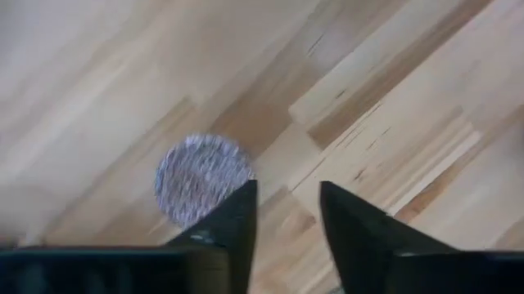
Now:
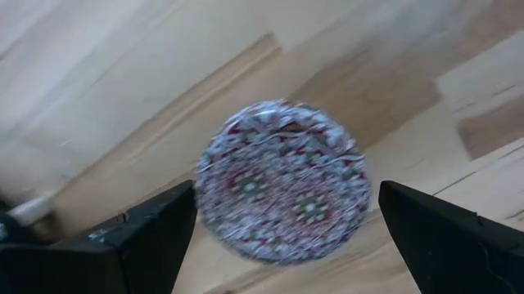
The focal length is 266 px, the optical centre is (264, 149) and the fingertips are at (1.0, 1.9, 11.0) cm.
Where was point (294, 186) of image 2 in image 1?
[210, 178]
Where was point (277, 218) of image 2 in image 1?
[205, 198]
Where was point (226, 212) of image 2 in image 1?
[175, 201]
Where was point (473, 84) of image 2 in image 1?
[311, 106]
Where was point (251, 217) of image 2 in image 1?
[191, 201]
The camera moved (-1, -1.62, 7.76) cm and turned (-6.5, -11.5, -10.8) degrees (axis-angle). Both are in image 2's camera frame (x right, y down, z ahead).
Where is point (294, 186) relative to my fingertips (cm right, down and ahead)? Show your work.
Same point in image 1: (210, 178)
Lens distortion: small
Corrected for the turn = (210, 178) rotated by (6.5, 11.5, 10.8) degrees = (262, 142)
Shift in y = 142 - 186 = -44 px
Pixels from centre = 142 - 149 = -7 px
Depth = (focal length * move down - pixels from centre * move ahead) / shift = (266 * (-1.62) - (-7) * 7.76) / (-44) = (-430.92 - (-54.32)) / (-44) = -376.6 / (-44) = 8.6 cm
Right of the camera = (x - centre x) * depth / focal length = (294 - 264) * 8.6 / 266 = 1.0 cm
Down from the camera = (y - centre y) * depth / focal length = (186 - 149) * 8.6 / 266 = 1.2 cm
From the fingertips = (right, down, depth) - fingertips = (1.0, 1.2, 8.6) - (1.0, 1.9, 11.0) = (0.0, -0.7, -2.4) cm
Between the fingers? maybe
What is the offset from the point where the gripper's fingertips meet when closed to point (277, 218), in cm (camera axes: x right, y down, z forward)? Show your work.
Same point in image 1: (205, 198)
Lens distortion: small
Corrected for the turn = (205, 198) rotated by (6.5, 11.5, 10.8) degrees = (254, 160)
Shift in y = 160 - 218 = -58 px
Pixels from centre = 160 - 149 = 11 px
Depth = (focal length * move down - pixels from centre * move ahead) / shift = (266 * (-1.62) - 11 * 7.76) / (-58) = (-430.92 - 85.36) / (-58) = -516.28 / (-58) = 8.9 cm
Right of the camera = (x - centre x) * depth / focal length = (277 - 264) * 8.9 / 266 = 0.4 cm
Down from the camera = (y - centre y) * depth / focal length = (218 - 149) * 8.9 / 266 = 2.3 cm
From the fingertips = (right, down, depth) - fingertips = (0.4, 2.3, 8.9) - (1.0, 1.9, 11.0) = (-0.6, 0.4, -2.1) cm
Between the fingers? yes
